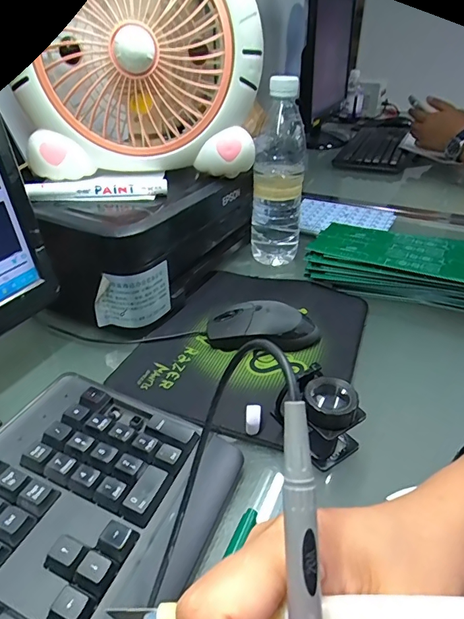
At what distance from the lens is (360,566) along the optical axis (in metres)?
0.139

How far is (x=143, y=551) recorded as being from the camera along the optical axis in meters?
0.247

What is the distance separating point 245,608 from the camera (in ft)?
0.396

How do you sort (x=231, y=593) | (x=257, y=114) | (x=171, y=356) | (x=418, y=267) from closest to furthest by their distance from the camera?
1. (x=231, y=593)
2. (x=171, y=356)
3. (x=418, y=267)
4. (x=257, y=114)

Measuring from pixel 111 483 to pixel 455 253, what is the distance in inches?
17.68

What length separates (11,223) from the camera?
35.0 centimetres

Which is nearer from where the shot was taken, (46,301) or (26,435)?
(26,435)

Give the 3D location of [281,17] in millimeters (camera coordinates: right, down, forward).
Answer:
(198, -1176, 1728)

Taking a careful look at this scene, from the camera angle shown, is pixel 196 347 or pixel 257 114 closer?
pixel 196 347

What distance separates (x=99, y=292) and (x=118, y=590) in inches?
10.42

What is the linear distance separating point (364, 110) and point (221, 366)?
135.8 centimetres

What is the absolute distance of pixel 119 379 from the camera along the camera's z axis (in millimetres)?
396

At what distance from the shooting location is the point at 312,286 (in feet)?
1.708

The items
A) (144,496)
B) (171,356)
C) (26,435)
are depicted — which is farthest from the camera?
(171,356)

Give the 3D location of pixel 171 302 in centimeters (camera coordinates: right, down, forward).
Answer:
(-6.7, -0.8, 47.1)

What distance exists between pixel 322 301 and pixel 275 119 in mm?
230

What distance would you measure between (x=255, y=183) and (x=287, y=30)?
1586 millimetres

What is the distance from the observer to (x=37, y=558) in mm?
237

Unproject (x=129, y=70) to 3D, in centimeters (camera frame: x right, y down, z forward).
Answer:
(-10.0, -23.4, 41.9)

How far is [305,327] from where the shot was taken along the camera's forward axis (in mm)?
436

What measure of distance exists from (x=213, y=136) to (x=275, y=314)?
0.215 meters

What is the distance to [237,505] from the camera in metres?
0.292

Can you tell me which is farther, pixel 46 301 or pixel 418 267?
pixel 418 267
